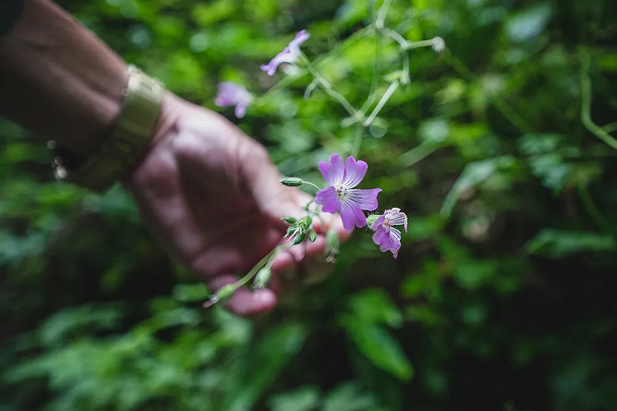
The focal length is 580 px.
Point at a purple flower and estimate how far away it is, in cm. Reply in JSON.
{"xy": [346, 191], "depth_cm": 21.2}
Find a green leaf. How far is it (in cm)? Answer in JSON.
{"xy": [473, 179], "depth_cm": 35.0}
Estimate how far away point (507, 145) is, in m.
0.389
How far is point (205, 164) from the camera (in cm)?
34.4
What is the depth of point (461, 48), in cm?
36.9
